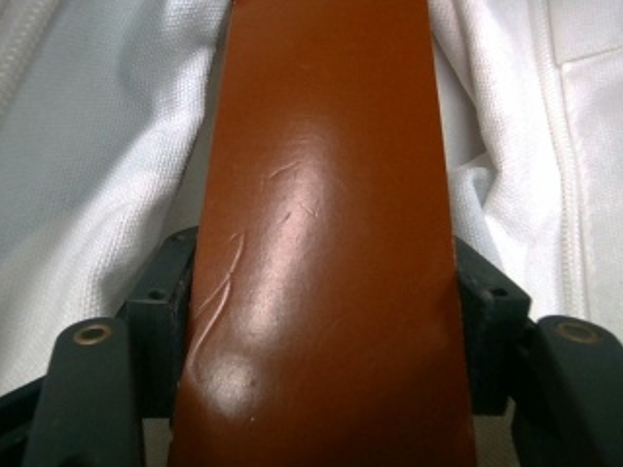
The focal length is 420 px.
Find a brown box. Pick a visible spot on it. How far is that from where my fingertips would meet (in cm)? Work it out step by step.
Where the fingertips would meet: pixel (301, 261), depth ≈ 11.4 cm
Brown box: pixel (329, 176), depth ≈ 8.4 cm
Ahead = object depth - fingertip depth = 8.4 - 11.4 = -3.0 cm
Right of the fingertips ≈ 0.3 cm
Down from the fingertips ≈ -1.9 cm
Total distance = √(ahead² + right² + down²) = √((-3.0)² + 0.3² + (-1.9)²) = 3.6 cm
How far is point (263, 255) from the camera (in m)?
0.079
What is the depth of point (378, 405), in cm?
6.8
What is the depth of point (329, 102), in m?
0.090
